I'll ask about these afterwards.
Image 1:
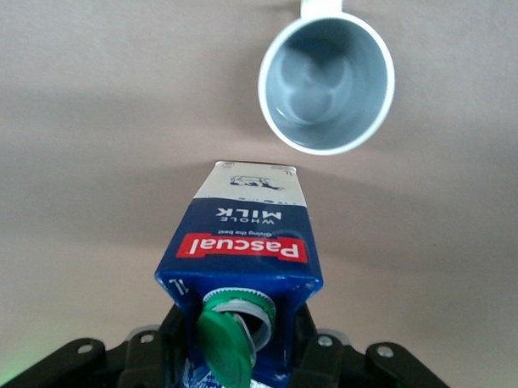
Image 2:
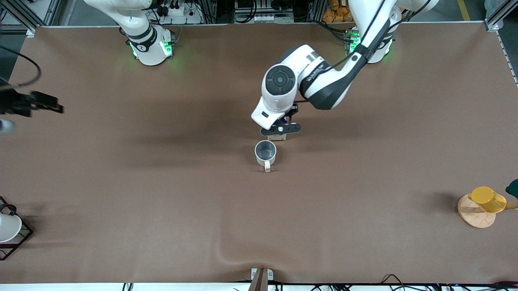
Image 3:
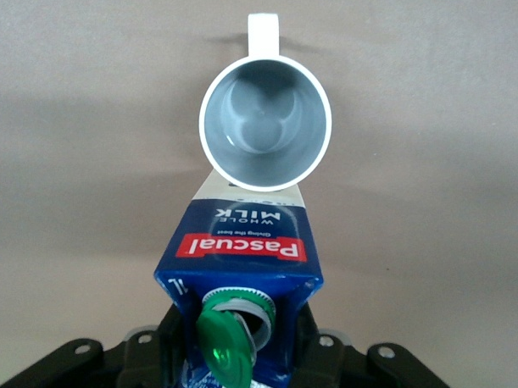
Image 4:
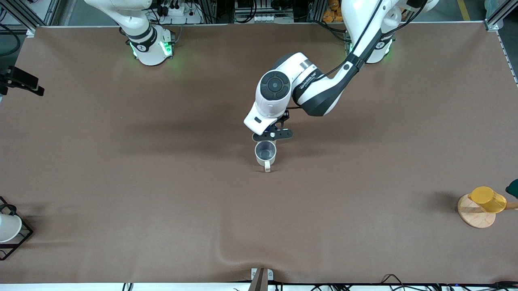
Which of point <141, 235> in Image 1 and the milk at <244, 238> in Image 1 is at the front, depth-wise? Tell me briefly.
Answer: The milk at <244, 238> in Image 1, I think.
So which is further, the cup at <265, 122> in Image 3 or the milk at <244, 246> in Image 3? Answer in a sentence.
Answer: The cup is farther.
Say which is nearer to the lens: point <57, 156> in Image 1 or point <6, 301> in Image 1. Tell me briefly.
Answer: Point <57, 156> in Image 1, I think.
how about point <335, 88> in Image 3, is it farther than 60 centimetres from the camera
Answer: nope
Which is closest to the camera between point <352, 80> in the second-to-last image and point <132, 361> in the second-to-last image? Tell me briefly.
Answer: Point <132, 361> in the second-to-last image, it seems.
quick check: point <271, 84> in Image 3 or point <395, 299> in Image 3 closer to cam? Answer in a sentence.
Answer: It looks like point <271, 84> in Image 3 is nearer.
